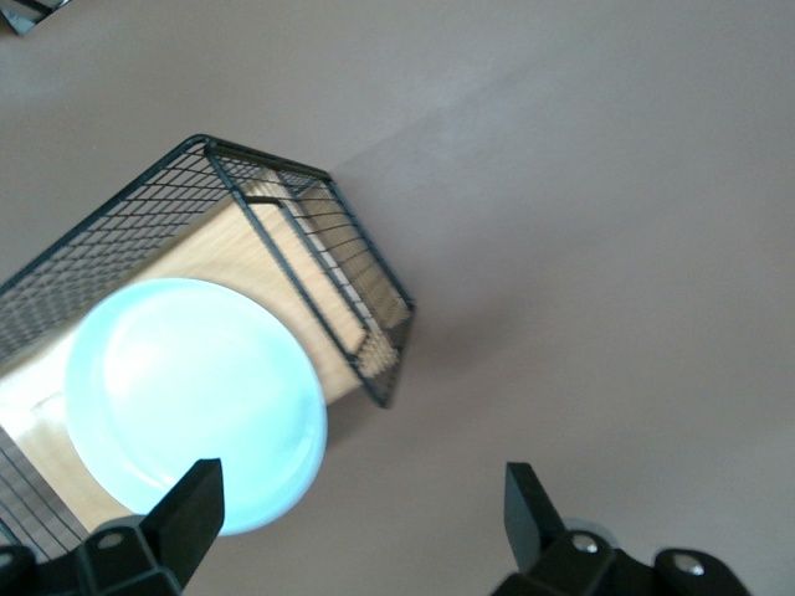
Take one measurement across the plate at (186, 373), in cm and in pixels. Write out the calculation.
True size ≈ 18.2 cm
Edges: (66, 371), (325, 434)
Apparent size = √((325 − 66)² + (434 − 371)²) = 267 px
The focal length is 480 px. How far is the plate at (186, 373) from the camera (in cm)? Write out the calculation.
Depth = focal length × true size ÷ apparent size = 480 × 18.2 ÷ 267 = 32.7 cm
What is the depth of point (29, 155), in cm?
48.5
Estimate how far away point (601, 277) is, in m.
0.456
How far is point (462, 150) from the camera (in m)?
0.446
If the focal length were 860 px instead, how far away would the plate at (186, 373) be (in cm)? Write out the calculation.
Depth = focal length × true size ÷ apparent size = 860 × 18.2 ÷ 267 = 58.6 cm
